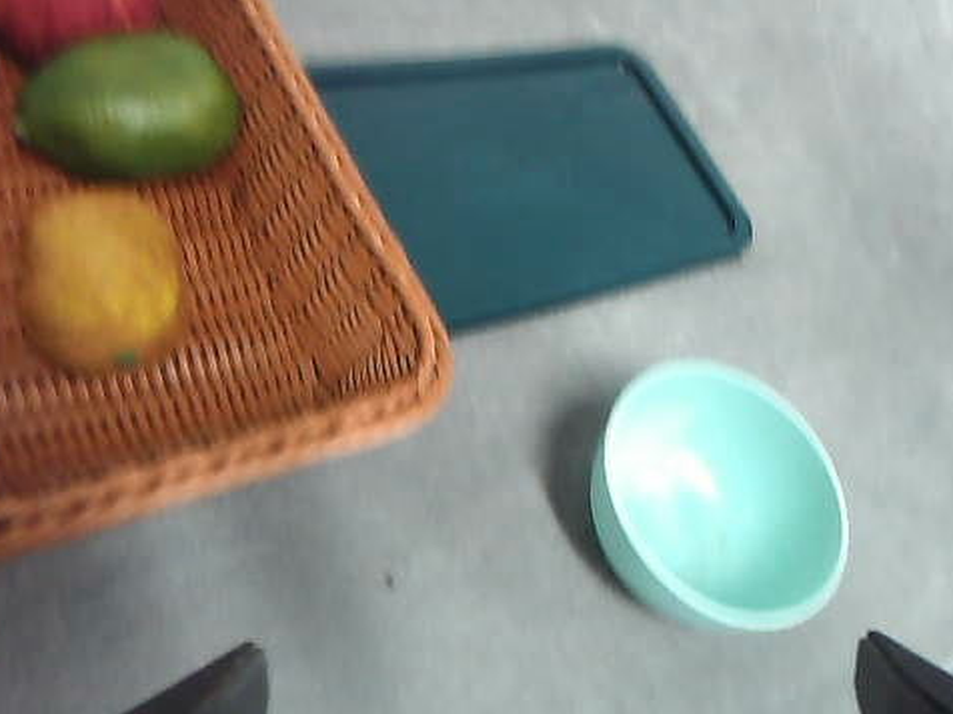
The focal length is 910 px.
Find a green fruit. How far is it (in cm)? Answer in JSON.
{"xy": [131, 105], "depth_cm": 34.8}
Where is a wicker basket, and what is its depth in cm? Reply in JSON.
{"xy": [313, 355], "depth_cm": 38.6}
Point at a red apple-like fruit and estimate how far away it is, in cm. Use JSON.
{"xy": [45, 5], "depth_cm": 34.8}
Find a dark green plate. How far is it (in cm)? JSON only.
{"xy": [539, 179], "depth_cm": 50.3}
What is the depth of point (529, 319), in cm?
45.9
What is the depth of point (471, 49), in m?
0.532
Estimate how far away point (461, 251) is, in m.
0.456
